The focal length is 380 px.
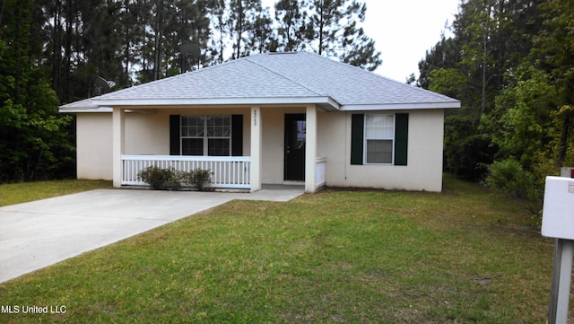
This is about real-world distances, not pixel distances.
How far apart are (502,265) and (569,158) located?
2.85 metres

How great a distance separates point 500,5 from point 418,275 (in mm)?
21439

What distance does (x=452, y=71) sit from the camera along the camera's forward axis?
2222 centimetres

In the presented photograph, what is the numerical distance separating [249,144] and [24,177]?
9324 millimetres

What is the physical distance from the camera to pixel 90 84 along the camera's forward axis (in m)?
19.5

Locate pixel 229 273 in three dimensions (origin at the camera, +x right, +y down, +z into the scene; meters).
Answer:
(-0.60, 1.16, 3.94)

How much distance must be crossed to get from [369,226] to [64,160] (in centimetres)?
1459

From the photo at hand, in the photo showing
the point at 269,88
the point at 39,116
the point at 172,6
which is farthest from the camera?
the point at 172,6

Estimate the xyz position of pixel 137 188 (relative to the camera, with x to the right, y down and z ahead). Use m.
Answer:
(-4.29, 0.77, 10.86)

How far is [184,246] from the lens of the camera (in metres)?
4.90

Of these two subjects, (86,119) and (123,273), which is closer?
(123,273)

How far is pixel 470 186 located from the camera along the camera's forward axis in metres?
13.9

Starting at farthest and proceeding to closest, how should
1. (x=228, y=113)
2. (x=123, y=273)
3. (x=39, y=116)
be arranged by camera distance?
1. (x=39, y=116)
2. (x=228, y=113)
3. (x=123, y=273)

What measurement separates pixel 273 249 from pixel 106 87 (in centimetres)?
1317

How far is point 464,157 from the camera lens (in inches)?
625

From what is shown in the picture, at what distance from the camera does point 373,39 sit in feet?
77.8

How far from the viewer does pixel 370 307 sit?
323 cm

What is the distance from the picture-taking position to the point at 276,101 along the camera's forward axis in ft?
31.3

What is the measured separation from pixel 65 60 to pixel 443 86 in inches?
814

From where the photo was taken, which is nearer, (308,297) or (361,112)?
(308,297)

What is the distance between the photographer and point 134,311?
10.1 ft

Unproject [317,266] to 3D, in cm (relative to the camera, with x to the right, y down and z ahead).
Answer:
(34, 117, 425)
